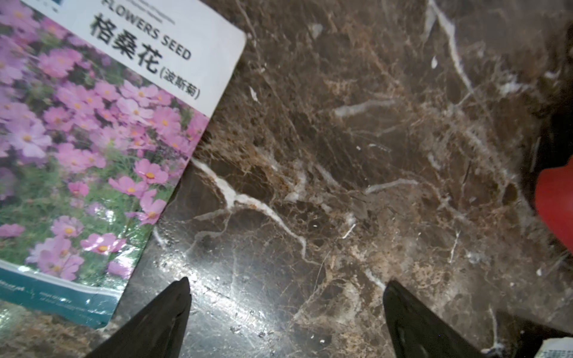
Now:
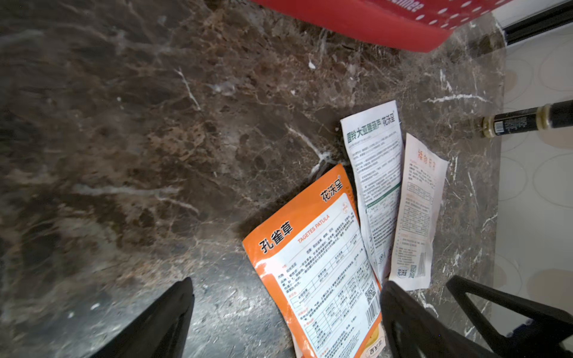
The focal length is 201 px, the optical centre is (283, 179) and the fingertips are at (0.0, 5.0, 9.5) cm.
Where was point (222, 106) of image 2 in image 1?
[462, 267]
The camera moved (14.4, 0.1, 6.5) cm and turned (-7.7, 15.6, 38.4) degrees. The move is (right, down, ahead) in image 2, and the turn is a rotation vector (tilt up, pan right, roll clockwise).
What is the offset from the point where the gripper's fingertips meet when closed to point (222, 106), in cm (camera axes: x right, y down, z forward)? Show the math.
Same point in image 1: (462, 267)
Lens distortion: small
Without the rotation = (462, 267) rotated by (7.7, -15.6, -38.4) degrees = (387, 137)
Parallax in x = 387 − 222 = 165 px
Pixels from centre = 387 − 283 = 104 px
Depth = (focal length × move right − pixels from centre × move ahead) ÷ parallax = (201 × 14.4 − 104 × 6.5) ÷ 165 = (2894.4 − 676) ÷ 165 = 2218.4 ÷ 165 = 13.4 cm
Right of the camera ≈ -4.1 cm
Down from the camera ≈ -4.6 cm
Offset = (right, down, depth) − fingertips = (-4.1, -4.6, 13.4) − (0.0, 5.0, 9.5) = (-4.1, -9.6, 3.9) cm
Would closing now pinch that exact spot? no
